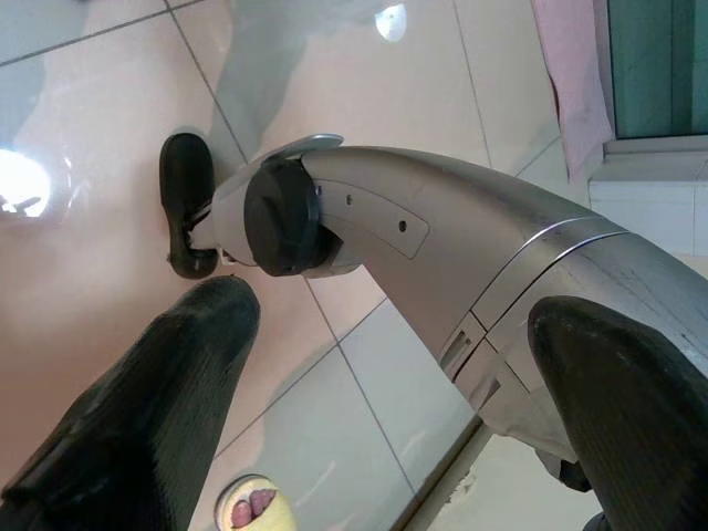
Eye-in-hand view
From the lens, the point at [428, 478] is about 1010mm away.
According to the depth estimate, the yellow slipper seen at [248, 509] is 714mm from the camera.
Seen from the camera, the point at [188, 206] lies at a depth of 579mm.
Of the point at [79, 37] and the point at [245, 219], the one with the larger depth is the point at [79, 37].
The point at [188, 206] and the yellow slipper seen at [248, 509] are 484mm apart.
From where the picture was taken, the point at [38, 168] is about 484mm away.
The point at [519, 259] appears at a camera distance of 162mm.
